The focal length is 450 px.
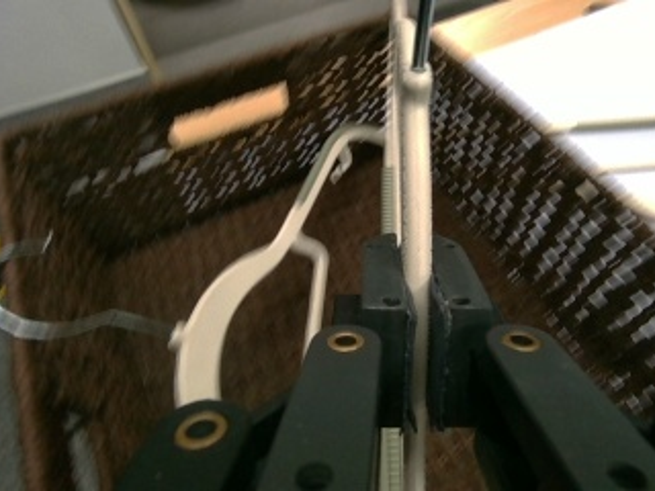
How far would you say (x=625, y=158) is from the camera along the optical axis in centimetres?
36.9

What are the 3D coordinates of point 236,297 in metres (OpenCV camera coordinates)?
(-0.047, 0.028, 0.239)

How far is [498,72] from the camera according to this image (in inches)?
17.33

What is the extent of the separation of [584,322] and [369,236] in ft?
0.510

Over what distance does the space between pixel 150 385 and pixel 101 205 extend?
0.122 m

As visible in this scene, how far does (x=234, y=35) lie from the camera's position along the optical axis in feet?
5.062

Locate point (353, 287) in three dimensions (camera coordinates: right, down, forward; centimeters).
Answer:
(1.9, 2.9, 31.1)

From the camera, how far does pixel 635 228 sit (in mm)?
191

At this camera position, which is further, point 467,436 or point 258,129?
point 258,129

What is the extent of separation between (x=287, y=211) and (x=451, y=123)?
139mm

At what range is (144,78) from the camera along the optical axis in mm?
1368

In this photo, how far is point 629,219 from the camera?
0.631 ft

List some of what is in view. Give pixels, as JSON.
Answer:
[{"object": "cream plastic hanger", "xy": [416, 215]}]

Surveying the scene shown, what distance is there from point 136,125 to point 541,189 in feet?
0.789

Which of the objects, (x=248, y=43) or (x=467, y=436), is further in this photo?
(x=248, y=43)

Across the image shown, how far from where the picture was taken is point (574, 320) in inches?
10.31

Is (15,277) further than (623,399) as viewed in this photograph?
No

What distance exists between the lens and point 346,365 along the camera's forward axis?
67 millimetres
